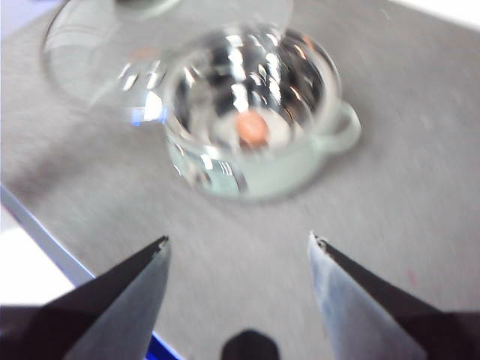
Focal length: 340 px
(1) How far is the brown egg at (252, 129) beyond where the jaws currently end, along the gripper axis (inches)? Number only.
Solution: 14.7
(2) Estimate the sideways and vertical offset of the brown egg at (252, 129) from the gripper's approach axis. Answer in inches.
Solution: 0.4 right, 1.5 down
